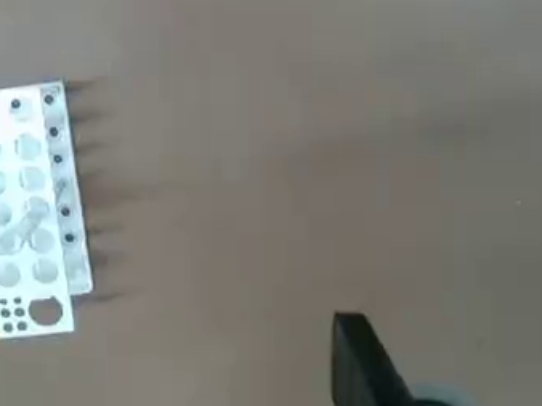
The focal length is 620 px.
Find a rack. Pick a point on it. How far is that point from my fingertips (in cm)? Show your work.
Where the fingertips would meet: pixel (154, 321), depth ≈ 15.6 cm
Rack: pixel (21, 211), depth ≈ 54.9 cm
Forward = object depth − fingertip depth = 54.9 − 15.6 = 39.3 cm
Right of the fingertips ≈ -13.8 cm
Down from the fingertips ≈ 3.0 cm
Straight-line distance = √(forward² + right² + down²) = √(39.3² + (-13.8)² + 3.0²) = 41.8 cm
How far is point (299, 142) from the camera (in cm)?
62.9
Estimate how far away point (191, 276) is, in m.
0.647
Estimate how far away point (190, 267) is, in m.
0.646
